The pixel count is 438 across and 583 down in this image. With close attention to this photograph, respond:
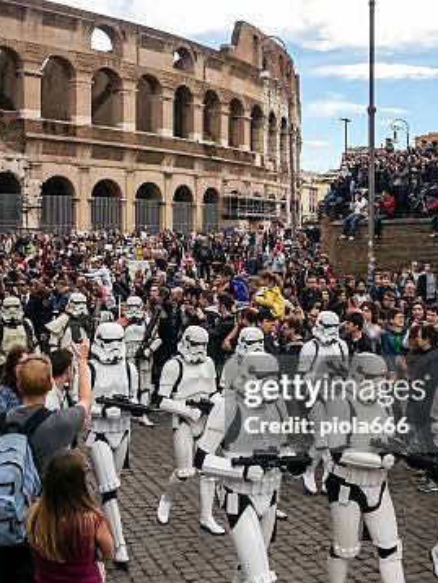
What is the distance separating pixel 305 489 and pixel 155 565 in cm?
255

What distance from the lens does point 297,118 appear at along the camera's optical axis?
60.1 metres

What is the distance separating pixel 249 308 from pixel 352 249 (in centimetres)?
1208

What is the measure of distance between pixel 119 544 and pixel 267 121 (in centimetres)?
4805

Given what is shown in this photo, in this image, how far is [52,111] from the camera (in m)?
41.3

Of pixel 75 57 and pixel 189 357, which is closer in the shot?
pixel 189 357

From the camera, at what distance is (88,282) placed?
1670 cm

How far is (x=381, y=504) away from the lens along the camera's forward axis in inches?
230

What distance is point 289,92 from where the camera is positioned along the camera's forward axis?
57.4 metres

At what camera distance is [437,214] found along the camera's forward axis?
18.4m

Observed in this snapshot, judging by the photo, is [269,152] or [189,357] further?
[269,152]

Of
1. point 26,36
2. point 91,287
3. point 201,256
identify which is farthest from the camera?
point 26,36

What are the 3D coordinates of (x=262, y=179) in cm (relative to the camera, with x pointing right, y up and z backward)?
(298, 758, -5201)

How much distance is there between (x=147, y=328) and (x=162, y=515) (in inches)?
179

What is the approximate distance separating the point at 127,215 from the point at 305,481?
32.9m

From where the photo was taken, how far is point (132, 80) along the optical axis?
4055 cm

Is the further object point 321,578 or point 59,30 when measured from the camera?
point 59,30

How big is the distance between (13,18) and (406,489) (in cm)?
3365

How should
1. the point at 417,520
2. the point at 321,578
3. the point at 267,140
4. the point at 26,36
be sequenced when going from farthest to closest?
the point at 267,140 → the point at 26,36 → the point at 417,520 → the point at 321,578

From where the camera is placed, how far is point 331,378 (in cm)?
774

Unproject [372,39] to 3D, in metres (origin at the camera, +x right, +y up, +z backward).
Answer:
(3.24, 5.34, -15.96)

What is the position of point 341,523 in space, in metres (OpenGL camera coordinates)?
(0.91, -1.72, -5.84)

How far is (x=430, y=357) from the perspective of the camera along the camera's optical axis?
29.0 feet
